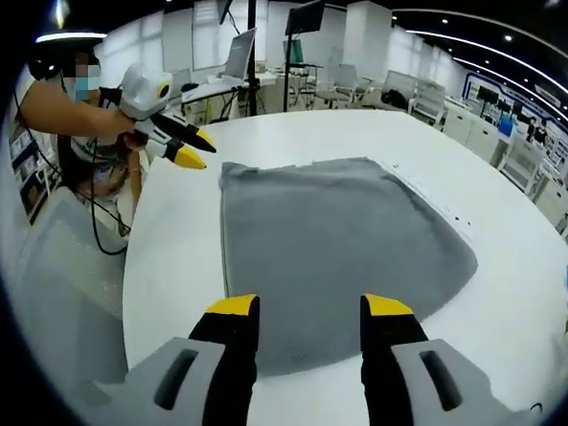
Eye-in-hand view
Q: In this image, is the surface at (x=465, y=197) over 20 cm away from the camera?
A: Yes
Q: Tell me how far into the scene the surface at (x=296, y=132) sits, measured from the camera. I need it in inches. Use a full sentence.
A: The surface at (x=296, y=132) is at a depth of 22.2 in.
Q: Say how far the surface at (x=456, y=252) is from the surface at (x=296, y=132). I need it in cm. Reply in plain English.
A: Straight-line distance, the surface at (x=456, y=252) to the surface at (x=296, y=132): 50.9 cm.
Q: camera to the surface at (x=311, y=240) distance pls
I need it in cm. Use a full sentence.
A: The depth of the surface at (x=311, y=240) is 27.7 cm.
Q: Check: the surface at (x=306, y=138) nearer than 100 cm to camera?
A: Yes
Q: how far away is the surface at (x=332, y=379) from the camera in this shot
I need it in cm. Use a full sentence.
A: The surface at (x=332, y=379) lies at roughly 14.5 cm from the camera.
